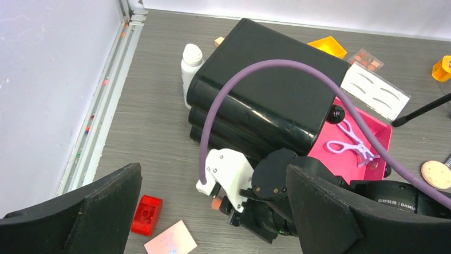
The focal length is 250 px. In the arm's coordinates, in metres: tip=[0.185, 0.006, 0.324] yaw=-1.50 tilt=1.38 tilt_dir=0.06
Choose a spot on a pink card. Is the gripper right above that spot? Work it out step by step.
Pink card: pixel (169, 246)
Where the gripper would land: (205, 237)
Gap right in the image ≈ -0.059 m
Gap up in the image ≈ -0.016 m
Image right, in the arm's axes = (cos(yaw), sin(yaw)) = (cos(-1.50), sin(-1.50)) = (0.071, -0.997)
Image up, in the arm's axes = (-sin(yaw), cos(yaw)) = (0.997, 0.071)
Move = gap right × image right + gap up × image up = -0.059 × (0.071, -0.997) + (-0.016) × (0.997, 0.071) = (-0.020, 0.058) m
New position = tip + move = (0.185, 0.006) + (-0.020, 0.058) = (0.165, 0.064) m
Distance to move = √((-0.020)² + 0.058²) = 0.061 m
Lined up (within 0.02 m)? 0.061 ≥ 0.02, so no
